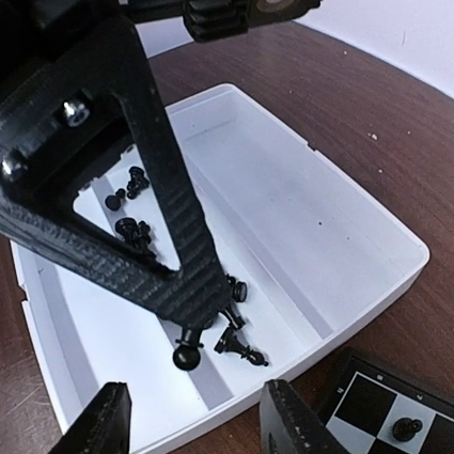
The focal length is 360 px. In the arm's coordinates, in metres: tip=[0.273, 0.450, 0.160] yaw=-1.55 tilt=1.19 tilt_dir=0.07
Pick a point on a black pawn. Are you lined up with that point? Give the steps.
Black pawn: at (406, 427)
Spot straight below the gripper: (228, 447)
Offset right in the picture ≈ 0.110 m
Offset up in the picture ≈ -0.008 m (measured parallel to the ground, though from here the point appears above the landing spot)
Picture right, in the arm's axes = (cos(yaw), sin(yaw)) = (cos(-1.55), sin(-1.55)) = (0.021, -1.000)
Picture up, in the arm's axes = (-sin(yaw), cos(yaw)) = (1.000, 0.021)
Move = offset right * picture right + offset up * picture up = 0.110 * (0.021, -1.000) + (-0.008) * (1.000, 0.021) = (-0.006, -0.110) m
Goal = tip + move = (0.273, 0.450) + (-0.006, -0.110) = (0.267, 0.340) m
Distance to move = sqrt((-0.006)^2 + (-0.110)^2) = 0.110 m
Lined up (within 0.02 m)? 0.110 >= 0.02, so no
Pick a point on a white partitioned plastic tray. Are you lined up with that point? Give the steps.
White partitioned plastic tray: at (321, 253)
Spot straight below the gripper: (228, 447)
Offset right in the picture ≈ 0.083 m
Offset up in the picture ≈ 0.138 m
Picture right, in the arm's axes = (cos(yaw), sin(yaw)) = (cos(-1.55), sin(-1.55)) = (0.021, -1.000)
Picture up, in the arm's axes = (-sin(yaw), cos(yaw)) = (1.000, 0.021)
Move = offset right * picture right + offset up * picture up = 0.083 * (0.021, -1.000) + 0.138 * (1.000, 0.021) = (0.140, -0.080) m
Goal = tip + move = (0.273, 0.450) + (0.140, -0.080) = (0.413, 0.370) m
Distance to move = sqrt(0.140^2 + (-0.080)^2) = 0.161 m
Lined up (within 0.02 m)? 0.161 >= 0.02, so no
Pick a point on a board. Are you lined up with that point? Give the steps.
Board: at (361, 406)
Spot straight below the gripper: (228, 447)
Offset right in the picture ≈ 0.084 m
Offset up in the picture ≈ 0.012 m
Picture right, in the arm's axes = (cos(yaw), sin(yaw)) = (cos(-1.55), sin(-1.55)) = (0.021, -1.000)
Picture up, in the arm's axes = (-sin(yaw), cos(yaw)) = (1.000, 0.021)
Move = offset right * picture right + offset up * picture up = 0.084 * (0.021, -1.000) + 0.012 * (1.000, 0.021) = (0.014, -0.084) m
Goal = tip + move = (0.273, 0.450) + (0.014, -0.084) = (0.287, 0.366) m
Distance to move = sqrt(0.014^2 + (-0.084)^2) = 0.085 m
Lined up (within 0.02 m)? 0.085 >= 0.02, so no
